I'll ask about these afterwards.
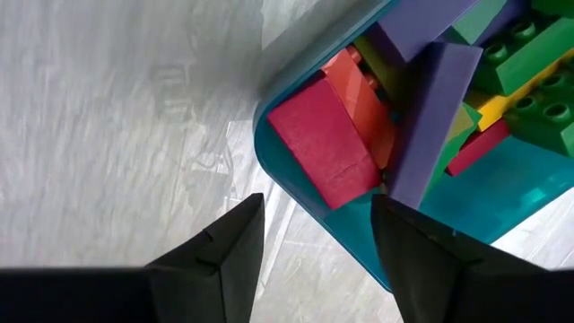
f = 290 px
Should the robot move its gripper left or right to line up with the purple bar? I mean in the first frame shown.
Right

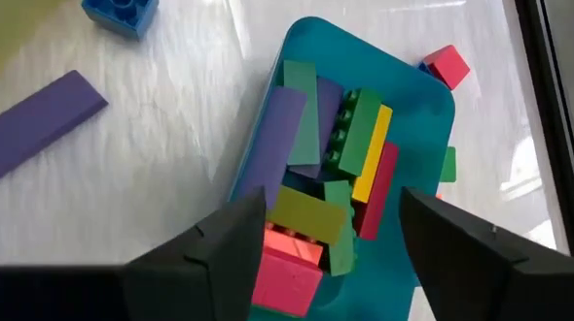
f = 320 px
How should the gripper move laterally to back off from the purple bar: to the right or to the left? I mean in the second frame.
Right

